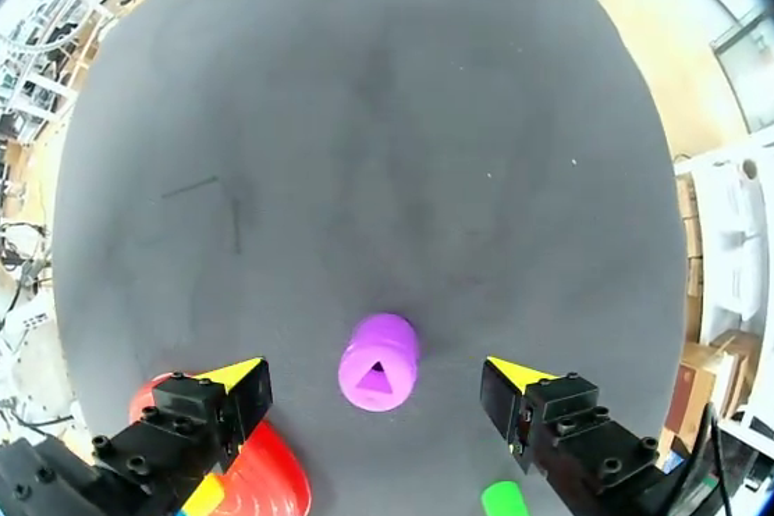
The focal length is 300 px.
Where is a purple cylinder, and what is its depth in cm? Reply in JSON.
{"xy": [379, 360], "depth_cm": 11.1}
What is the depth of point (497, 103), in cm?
15.1
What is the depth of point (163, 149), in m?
0.170
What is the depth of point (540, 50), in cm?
14.6
